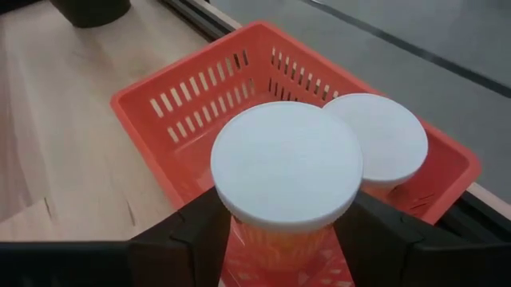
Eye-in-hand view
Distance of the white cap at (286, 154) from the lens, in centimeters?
roughly 7.3 cm
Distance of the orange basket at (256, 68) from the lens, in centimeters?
roughly 19.3 cm
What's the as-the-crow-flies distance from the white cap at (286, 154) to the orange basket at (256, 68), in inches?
roughly 5.3 in
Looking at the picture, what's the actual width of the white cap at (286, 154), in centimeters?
roughly 4.1 cm
